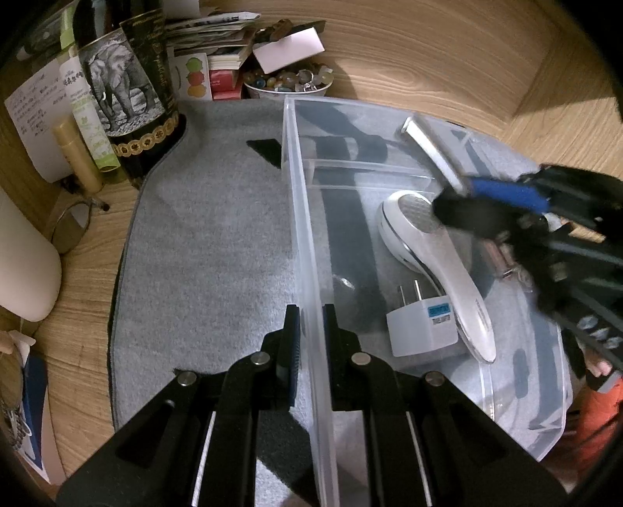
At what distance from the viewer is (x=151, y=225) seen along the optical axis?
0.153 meters

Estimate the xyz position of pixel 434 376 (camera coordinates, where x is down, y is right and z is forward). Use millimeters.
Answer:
(41, 41, 64)

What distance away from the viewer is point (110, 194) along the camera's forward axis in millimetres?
180

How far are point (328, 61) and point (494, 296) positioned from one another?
34.5cm

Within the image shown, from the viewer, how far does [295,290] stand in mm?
152

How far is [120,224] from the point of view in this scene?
0.550 feet

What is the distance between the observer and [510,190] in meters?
0.081

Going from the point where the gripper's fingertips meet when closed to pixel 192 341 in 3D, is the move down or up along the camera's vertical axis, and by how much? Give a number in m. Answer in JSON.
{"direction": "down", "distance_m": 0.020}

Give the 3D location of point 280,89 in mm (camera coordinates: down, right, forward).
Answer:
(-169, -32, 205)

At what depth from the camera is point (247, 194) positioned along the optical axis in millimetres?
180

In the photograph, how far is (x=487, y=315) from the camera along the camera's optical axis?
0.133m

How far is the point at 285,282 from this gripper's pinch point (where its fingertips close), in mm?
31

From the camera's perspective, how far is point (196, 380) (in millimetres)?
63

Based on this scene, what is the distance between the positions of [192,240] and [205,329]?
0.064 metres

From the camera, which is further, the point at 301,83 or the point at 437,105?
the point at 437,105

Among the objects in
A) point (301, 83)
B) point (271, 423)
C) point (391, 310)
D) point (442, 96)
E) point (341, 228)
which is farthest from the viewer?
point (442, 96)

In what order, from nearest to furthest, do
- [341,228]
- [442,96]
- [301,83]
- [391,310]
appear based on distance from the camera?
[391,310] → [341,228] → [301,83] → [442,96]

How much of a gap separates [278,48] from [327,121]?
134 mm

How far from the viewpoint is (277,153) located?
0.672ft

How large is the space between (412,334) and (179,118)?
247 millimetres

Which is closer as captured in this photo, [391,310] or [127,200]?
[391,310]

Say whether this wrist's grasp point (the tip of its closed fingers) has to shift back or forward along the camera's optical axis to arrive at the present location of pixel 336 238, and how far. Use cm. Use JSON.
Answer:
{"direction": "forward", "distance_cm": 4.1}

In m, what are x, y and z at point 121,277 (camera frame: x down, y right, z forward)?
(0.018, -0.139, 0.134)

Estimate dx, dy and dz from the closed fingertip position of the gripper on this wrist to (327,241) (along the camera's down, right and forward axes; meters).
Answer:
(-0.042, 0.012, 0.039)

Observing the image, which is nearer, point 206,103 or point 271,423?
point 271,423

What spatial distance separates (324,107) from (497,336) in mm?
225

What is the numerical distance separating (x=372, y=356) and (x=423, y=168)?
17.8cm
